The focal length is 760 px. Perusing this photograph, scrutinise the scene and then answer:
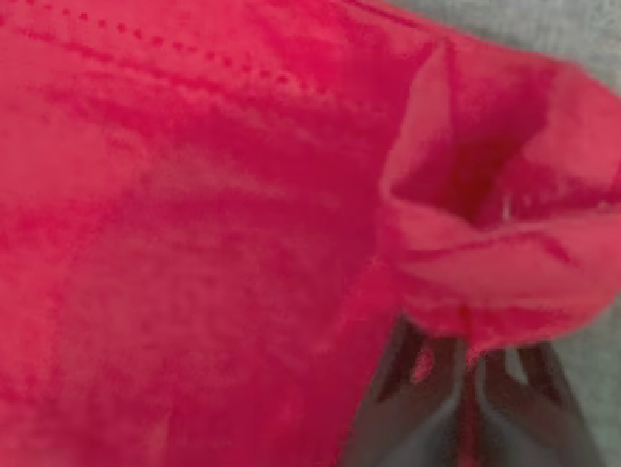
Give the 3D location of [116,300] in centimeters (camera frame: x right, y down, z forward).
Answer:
(-2.6, 0.9, 11.2)

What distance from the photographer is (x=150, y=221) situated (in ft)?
0.36

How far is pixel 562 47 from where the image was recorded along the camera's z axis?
0.302 ft

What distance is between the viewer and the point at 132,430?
0.11m

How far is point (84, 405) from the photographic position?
0.11 metres

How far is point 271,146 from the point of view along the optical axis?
0.346 feet

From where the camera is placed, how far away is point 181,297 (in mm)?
109

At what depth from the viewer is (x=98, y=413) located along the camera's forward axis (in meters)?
0.11

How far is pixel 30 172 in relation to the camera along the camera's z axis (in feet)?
0.38

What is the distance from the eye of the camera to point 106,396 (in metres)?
0.11
